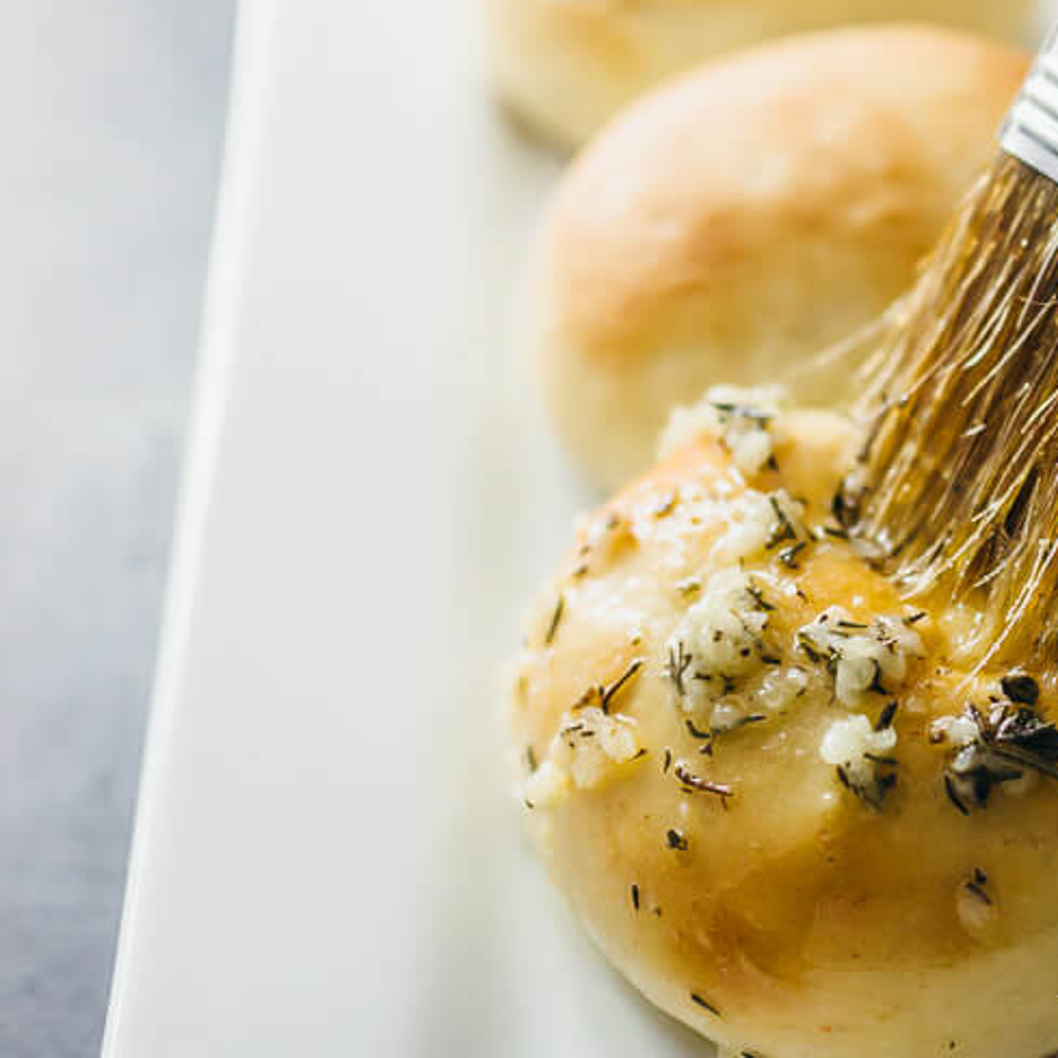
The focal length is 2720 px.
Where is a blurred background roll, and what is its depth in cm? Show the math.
Pixel: (754, 221)
Endpoints: (546, 390), (992, 44)
Size in pixels = sqrt((992 - 546)^2 + (390 - 44)^2) = 564 px
Actual size: about 5.6 cm
Depth = focal length * actual size / size in pixels = 2720 * 5.6 / 564 = 27.0 cm
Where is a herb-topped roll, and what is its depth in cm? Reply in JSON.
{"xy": [868, 782], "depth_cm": 20.9}
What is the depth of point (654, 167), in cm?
27.6
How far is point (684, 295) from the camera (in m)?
0.268
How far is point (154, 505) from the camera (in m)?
0.316
